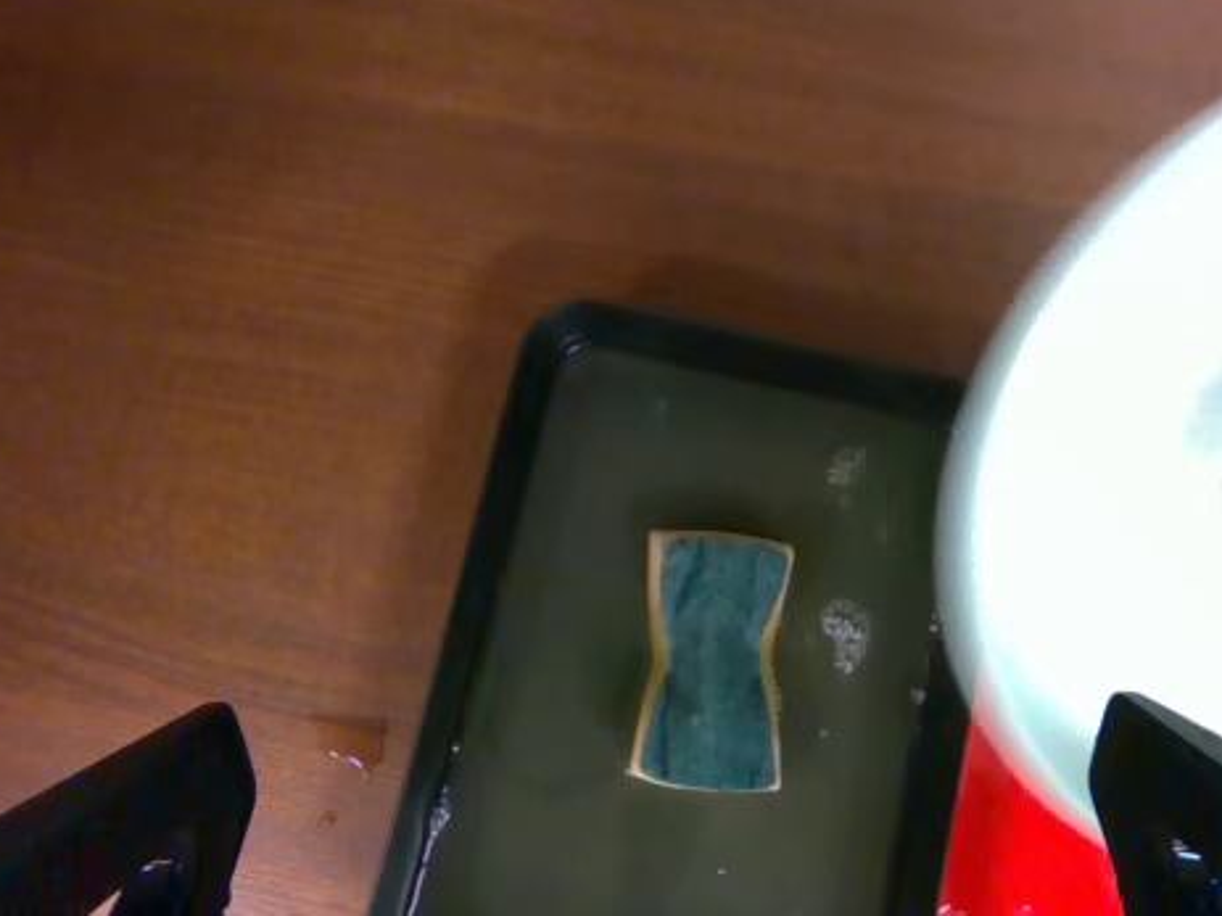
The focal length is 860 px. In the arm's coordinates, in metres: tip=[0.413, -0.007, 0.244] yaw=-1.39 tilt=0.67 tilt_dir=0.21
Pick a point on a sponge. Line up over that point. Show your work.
Sponge: pixel (708, 732)
Going straight down, the gripper lands at: (684, 662)
Error right in the image ≈ 0.009 m
Error up in the image ≈ -0.025 m
Image right, in the arm's axes = (cos(yaw), sin(yaw)) = (cos(-1.39), sin(-1.39)) = (0.180, -0.984)
Image up, in the arm's axes = (-sin(yaw), cos(yaw)) = (0.984, 0.180)
Move = error right × image right + error up × image up = 0.009 × (0.180, -0.984) + (-0.025) × (0.984, 0.180) = (-0.023, -0.013) m
New position = tip + move = (0.413, -0.007) + (-0.023, -0.013) = (0.390, -0.020) m
Length of the move = √((-0.023)² + (-0.013)²) = 0.026 m
Lined up before moving (within 0.02 m)? 0.026 ≥ 0.02, so no
